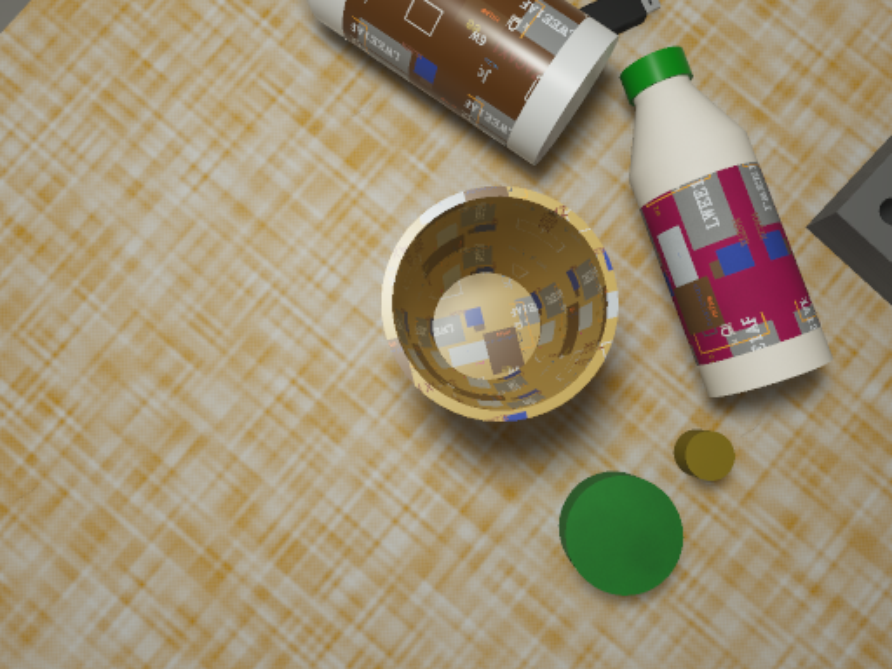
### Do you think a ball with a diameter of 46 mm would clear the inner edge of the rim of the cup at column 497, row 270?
yes

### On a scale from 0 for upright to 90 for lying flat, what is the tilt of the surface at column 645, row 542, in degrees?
90 degrees

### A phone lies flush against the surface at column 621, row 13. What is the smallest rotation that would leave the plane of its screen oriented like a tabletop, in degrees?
1 degree

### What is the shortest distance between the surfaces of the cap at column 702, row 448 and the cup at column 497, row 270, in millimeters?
71 mm

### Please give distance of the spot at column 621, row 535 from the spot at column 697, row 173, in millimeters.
161 mm

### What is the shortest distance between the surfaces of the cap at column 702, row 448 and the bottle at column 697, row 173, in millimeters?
16 mm

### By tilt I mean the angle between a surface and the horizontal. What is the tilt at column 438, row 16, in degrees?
26 degrees

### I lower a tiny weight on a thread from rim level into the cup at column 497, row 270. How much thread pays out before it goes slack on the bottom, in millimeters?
91 mm

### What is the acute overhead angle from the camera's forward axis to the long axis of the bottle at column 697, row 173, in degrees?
18 degrees

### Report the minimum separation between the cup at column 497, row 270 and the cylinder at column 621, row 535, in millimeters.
52 mm

